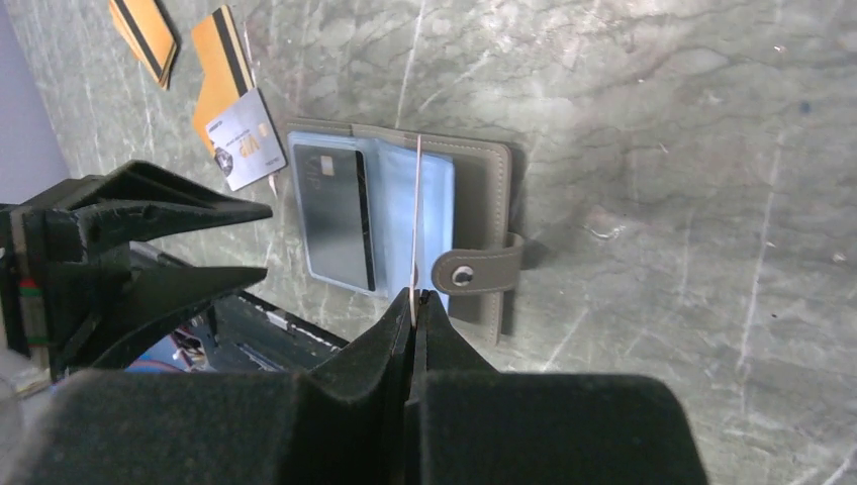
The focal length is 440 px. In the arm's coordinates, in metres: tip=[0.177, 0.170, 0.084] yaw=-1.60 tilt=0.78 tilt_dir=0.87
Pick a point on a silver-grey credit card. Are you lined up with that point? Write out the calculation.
Silver-grey credit card: pixel (328, 167)
Going straight down, the gripper lands at: (488, 252)
Offset right in the image ≈ -0.115 m
Offset up in the image ≈ 0.015 m
Image right, in the arm's axes = (cos(yaw), sin(yaw)) = (cos(-1.60), sin(-1.60)) = (-0.029, -1.000)
Image up, in the arm's axes = (-sin(yaw), cos(yaw)) = (1.000, -0.029)
Move = offset right · image right + offset up · image up = -0.115 · (-0.029, -1.000) + 0.015 · (1.000, -0.029) = (0.018, 0.115) m
Goal = tip + move = (0.177, 0.170) + (0.018, 0.115) = (0.195, 0.285) m
Length of the move = √(0.018² + 0.115²) = 0.116 m
Lined up (within 0.02 m)? 0.116 ≥ 0.02, so no
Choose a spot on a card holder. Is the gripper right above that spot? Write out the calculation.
Card holder: pixel (477, 268)
Going straight down, the gripper lands at: (488, 252)
Offset right in the image ≈ -0.004 m
Offset up in the image ≈ -0.008 m
Image right, in the arm's axes = (cos(yaw), sin(yaw)) = (cos(-1.60), sin(-1.60)) = (-0.029, -1.000)
Image up, in the arm's axes = (-sin(yaw), cos(yaw)) = (1.000, -0.029)
Move = offset right · image right + offset up · image up = -0.004 · (-0.029, -1.000) + (-0.008) · (1.000, -0.029) = (-0.008, 0.004) m
Goal = tip + move = (0.177, 0.170) + (-0.008, 0.004) = (0.169, 0.174) m
Length of the move = √((-0.008)² + 0.004²) = 0.009 m
Lined up (within 0.02 m)? 0.009 < 0.02, so yes
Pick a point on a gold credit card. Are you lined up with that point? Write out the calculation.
Gold credit card: pixel (227, 83)
Going straight down, the gripper lands at: (488, 252)
Offset right in the image ≈ -0.231 m
Offset up in the image ≈ 0.055 m
Image right, in the arm's axes = (cos(yaw), sin(yaw)) = (cos(-1.60), sin(-1.60)) = (-0.029, -1.000)
Image up, in the arm's axes = (-sin(yaw), cos(yaw)) = (1.000, -0.029)
Move = offset right · image right + offset up · image up = -0.231 · (-0.029, -1.000) + 0.055 · (1.000, -0.029) = (0.062, 0.229) m
Goal = tip + move = (0.177, 0.170) + (0.062, 0.229) = (0.239, 0.399) m
Length of the move = √(0.062² + 0.229²) = 0.237 m
Lined up (within 0.02 m)? 0.237 ≥ 0.02, so no
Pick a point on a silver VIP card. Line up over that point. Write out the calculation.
Silver VIP card: pixel (248, 152)
Going straight down, the gripper lands at: (488, 252)
Offset right in the image ≈ -0.219 m
Offset up in the image ≈ 0.009 m
Image right, in the arm's axes = (cos(yaw), sin(yaw)) = (cos(-1.60), sin(-1.60)) = (-0.029, -1.000)
Image up, in the arm's axes = (-sin(yaw), cos(yaw)) = (1.000, -0.029)
Move = offset right · image right + offset up · image up = -0.219 · (-0.029, -1.000) + 0.009 · (1.000, -0.029) = (0.015, 0.219) m
Goal = tip + move = (0.177, 0.170) + (0.015, 0.219) = (0.192, 0.389) m
Length of the move = √(0.015² + 0.219²) = 0.220 m
Lined up before moving (within 0.02 m)? 0.220 ≥ 0.02, so no
